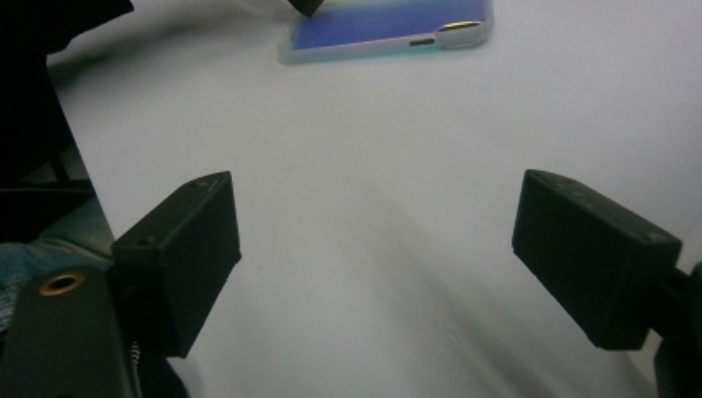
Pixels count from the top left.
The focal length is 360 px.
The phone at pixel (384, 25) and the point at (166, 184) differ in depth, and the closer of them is the point at (166, 184).
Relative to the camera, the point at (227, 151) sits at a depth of 8.9 in.
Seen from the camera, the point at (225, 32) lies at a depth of 12.1 in.
